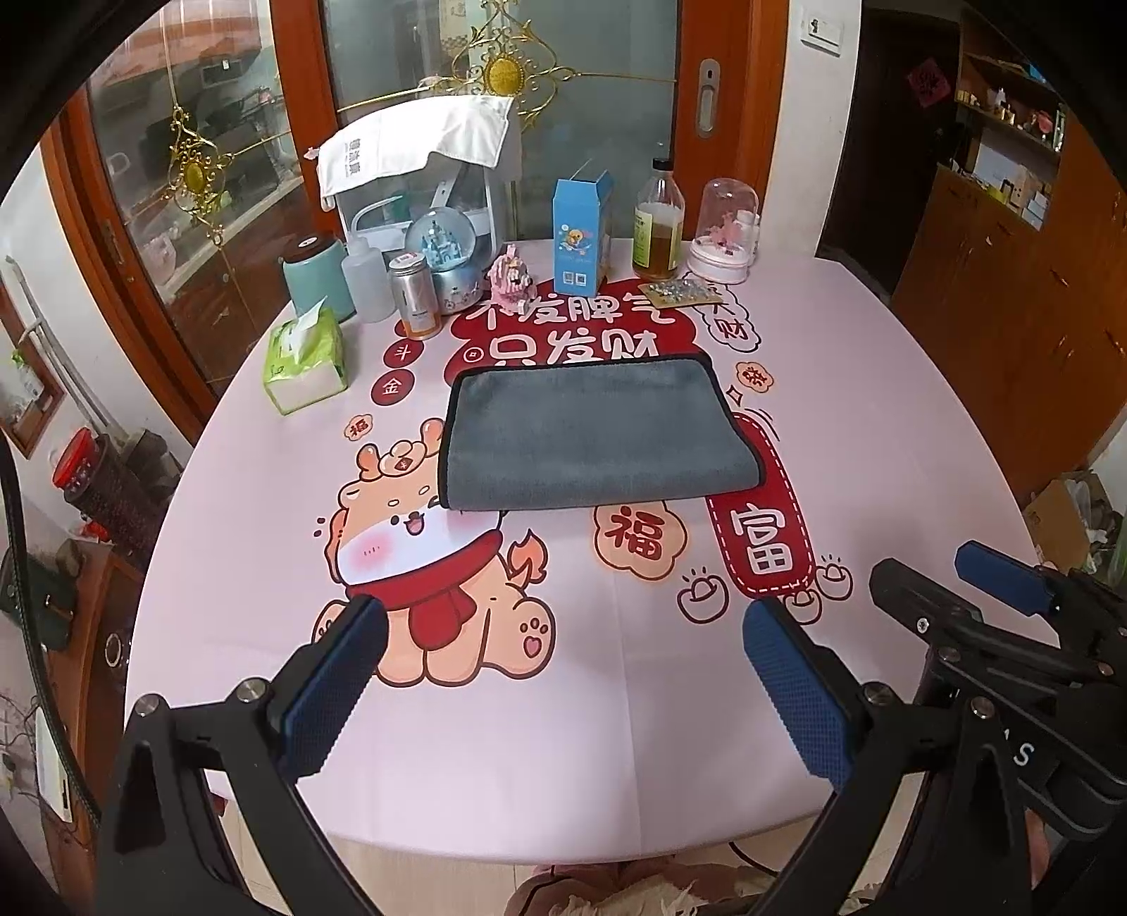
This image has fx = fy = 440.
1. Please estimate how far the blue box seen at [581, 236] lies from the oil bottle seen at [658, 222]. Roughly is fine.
That's roughly 13 centimeters.
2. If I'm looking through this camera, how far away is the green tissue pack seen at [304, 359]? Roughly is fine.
44 centimeters from the camera.
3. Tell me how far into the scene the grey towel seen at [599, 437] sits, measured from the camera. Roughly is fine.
Maybe 41 centimeters.
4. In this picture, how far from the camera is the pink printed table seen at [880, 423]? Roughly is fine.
Somewhere near 44 centimeters.
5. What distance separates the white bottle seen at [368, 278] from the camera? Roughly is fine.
About 52 centimeters.
